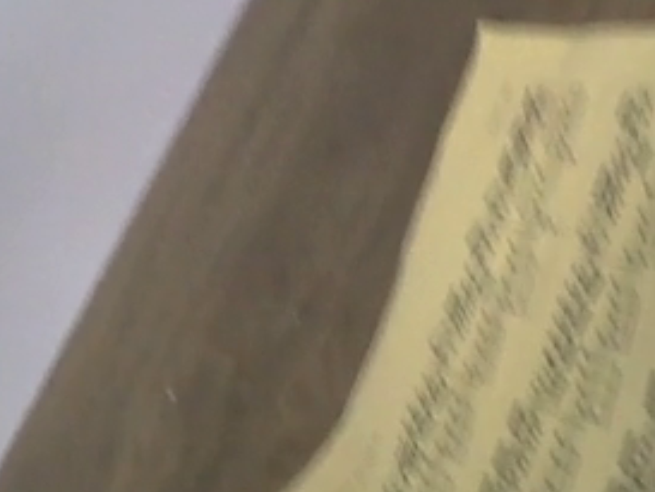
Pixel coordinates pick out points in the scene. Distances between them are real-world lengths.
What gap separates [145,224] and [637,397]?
39.2 centimetres

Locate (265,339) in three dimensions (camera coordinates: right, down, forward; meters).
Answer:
(-0.028, 0.042, 0.431)

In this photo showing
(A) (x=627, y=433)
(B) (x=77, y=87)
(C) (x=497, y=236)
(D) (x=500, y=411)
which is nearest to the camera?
(A) (x=627, y=433)

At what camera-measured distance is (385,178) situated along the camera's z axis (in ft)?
1.304

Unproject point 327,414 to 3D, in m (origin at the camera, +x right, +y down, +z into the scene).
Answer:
(0.000, 0.065, 0.375)

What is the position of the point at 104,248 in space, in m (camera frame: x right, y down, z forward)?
(-0.146, 0.001, 0.622)

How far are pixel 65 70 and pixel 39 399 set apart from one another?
220mm

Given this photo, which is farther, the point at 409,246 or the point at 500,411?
the point at 409,246

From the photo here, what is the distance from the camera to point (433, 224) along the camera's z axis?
0.359 metres

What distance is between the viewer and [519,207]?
323 mm

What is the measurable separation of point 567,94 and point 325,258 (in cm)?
13.9

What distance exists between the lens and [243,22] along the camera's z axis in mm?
584

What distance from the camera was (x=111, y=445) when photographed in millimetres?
521

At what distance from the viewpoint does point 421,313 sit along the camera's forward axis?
347 millimetres

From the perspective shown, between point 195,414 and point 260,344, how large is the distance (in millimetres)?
54

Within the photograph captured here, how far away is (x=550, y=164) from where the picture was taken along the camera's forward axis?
31.8 centimetres

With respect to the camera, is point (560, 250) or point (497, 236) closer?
point (560, 250)

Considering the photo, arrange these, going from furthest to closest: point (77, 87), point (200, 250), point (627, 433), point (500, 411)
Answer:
point (77, 87)
point (200, 250)
point (500, 411)
point (627, 433)

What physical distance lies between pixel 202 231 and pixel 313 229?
0.110m

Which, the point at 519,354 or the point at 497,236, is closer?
the point at 519,354

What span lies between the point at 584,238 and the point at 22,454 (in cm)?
45.0

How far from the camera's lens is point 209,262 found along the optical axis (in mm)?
503

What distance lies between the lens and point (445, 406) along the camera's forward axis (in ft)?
1.052
